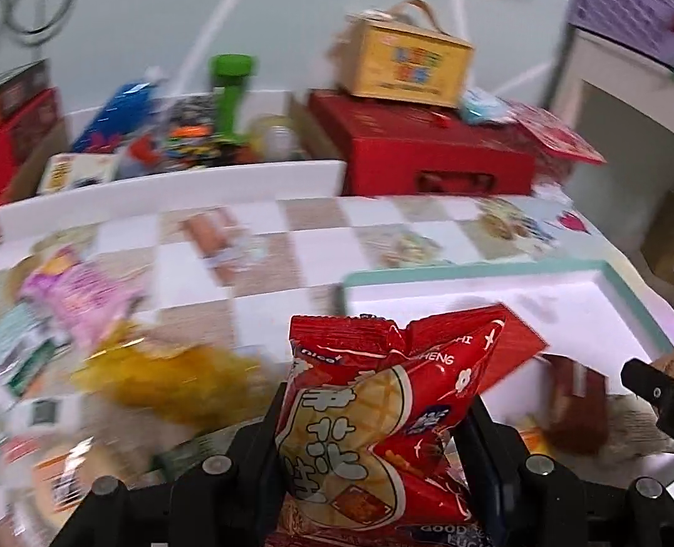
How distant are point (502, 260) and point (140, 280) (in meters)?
0.345

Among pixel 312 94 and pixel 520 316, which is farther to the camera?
pixel 312 94

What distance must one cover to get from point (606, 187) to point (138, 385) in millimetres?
1441

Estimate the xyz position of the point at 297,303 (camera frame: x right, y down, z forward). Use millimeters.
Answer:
(-31, 24, 301)

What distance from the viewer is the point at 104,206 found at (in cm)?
33.9

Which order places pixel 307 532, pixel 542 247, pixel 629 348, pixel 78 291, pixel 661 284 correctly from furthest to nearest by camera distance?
pixel 661 284 → pixel 542 247 → pixel 629 348 → pixel 78 291 → pixel 307 532

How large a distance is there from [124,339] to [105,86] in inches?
21.73

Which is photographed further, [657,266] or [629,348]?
[657,266]

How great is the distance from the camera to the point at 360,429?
0.078 metres

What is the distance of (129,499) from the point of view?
67mm

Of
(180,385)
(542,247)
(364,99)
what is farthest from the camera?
(364,99)

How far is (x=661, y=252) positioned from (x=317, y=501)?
183.4 cm

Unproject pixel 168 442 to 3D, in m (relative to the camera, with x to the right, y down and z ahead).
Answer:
(-0.104, 0.100, 0.201)

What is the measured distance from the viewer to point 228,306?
0.289m

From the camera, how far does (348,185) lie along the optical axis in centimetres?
49.3

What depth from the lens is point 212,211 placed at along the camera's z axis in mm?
358

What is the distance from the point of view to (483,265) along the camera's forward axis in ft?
1.033

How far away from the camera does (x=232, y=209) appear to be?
36.6 cm

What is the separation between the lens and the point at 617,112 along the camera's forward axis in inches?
34.66

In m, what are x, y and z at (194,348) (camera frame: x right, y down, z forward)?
(-0.081, 0.041, 0.205)

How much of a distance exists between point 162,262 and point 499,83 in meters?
0.776

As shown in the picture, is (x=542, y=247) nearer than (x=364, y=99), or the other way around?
(x=542, y=247)

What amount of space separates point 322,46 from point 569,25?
58.9 cm
